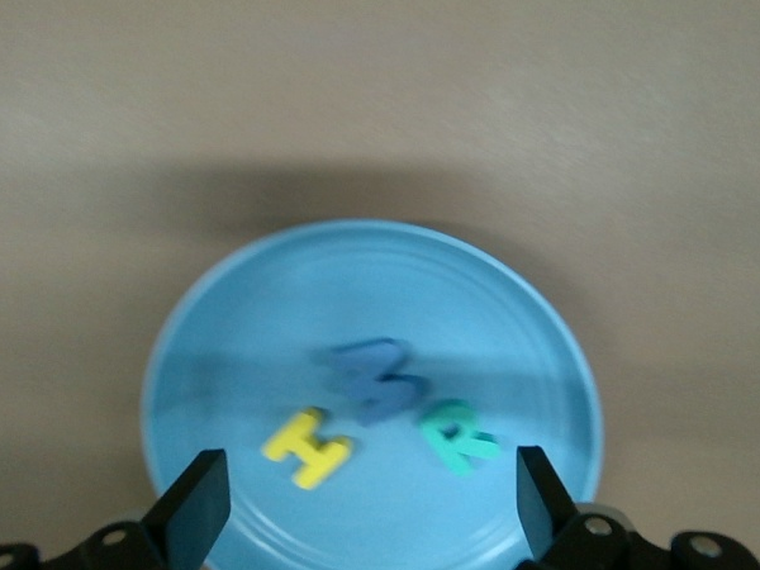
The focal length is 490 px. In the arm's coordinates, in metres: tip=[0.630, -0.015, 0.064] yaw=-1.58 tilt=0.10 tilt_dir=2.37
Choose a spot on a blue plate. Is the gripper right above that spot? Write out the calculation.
Blue plate: at (243, 348)
Spot straight below the gripper: (388, 385)
Error right in the picture ≈ -0.067 m
Error up in the picture ≈ 0.015 m
Picture right, in the arm's axes = (cos(yaw), sin(yaw)) = (cos(-1.58), sin(-1.58)) = (-0.009, -1.000)
Picture up, in the arm's axes = (-sin(yaw), cos(yaw)) = (1.000, -0.009)
Move = error right × picture right + error up × picture up = -0.067 × (-0.009, -1.000) + 0.015 × (1.000, -0.009) = (0.016, 0.067) m
Target = tip + move = (0.630, -0.015) + (0.016, 0.067) = (0.646, 0.052) m
Distance to move = √(0.016² + 0.067²) = 0.069 m
Lined up (within 0.02 m)? 0.069 ≥ 0.02, so no
